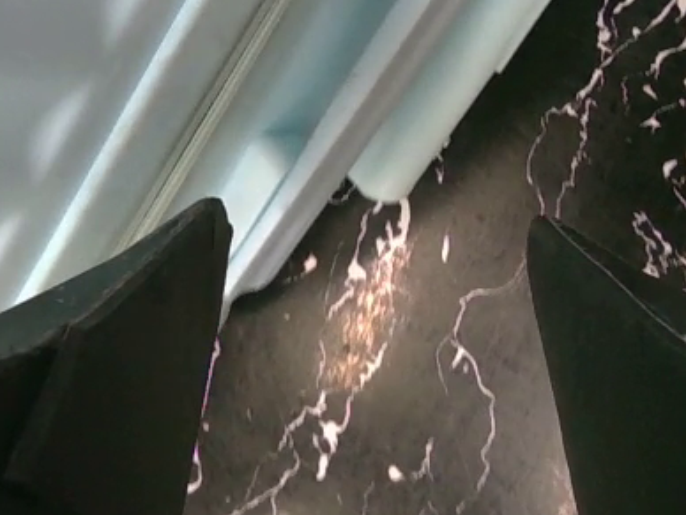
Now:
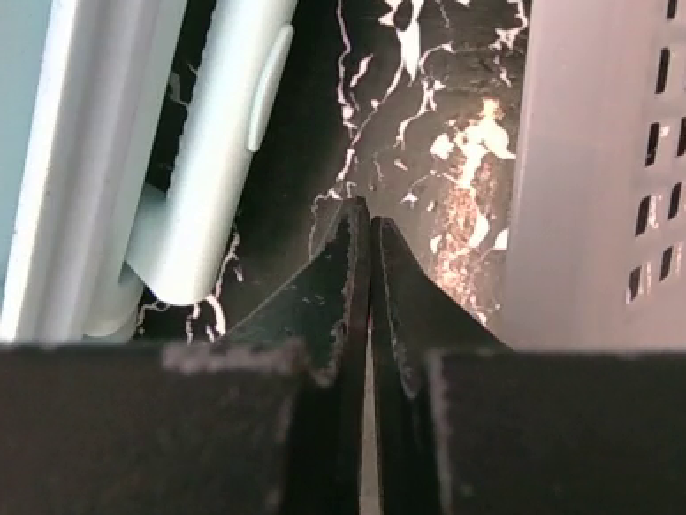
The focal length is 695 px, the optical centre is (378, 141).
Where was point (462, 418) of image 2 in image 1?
on the gripper
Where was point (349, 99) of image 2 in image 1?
[608, 24]
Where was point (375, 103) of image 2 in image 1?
[636, 31]
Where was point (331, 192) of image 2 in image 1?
[567, 107]
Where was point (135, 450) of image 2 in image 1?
on the gripper
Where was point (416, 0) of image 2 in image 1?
out of view
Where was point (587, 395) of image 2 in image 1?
on the gripper
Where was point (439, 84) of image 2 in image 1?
out of view
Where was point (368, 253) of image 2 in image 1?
on the gripper
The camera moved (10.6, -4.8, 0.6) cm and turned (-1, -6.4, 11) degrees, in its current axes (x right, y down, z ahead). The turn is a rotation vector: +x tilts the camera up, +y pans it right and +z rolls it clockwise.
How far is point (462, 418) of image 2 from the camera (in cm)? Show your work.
Same point in image 1: it moves with the camera, so can't triangulate
Depth ≈ 3.2 cm
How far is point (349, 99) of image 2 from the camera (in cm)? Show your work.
Same point in image 1: (608, 24)
Lens distortion: small
Without the rotation = (608, 24) rotated by (1, 6.4, -11) degrees = (669, -45)
Disparity in x = 669 − 349 = 320 px
Pixels from centre = 669 − 378 = 291 px
Depth = (focal length × move right − pixels from centre × move ahead) ÷ disparity = (695 × 10.6 − 291 × 0.6) ÷ 320 = (7367 − 174.6) ÷ 320 = 7192.4 ÷ 320 = 22.5 cm
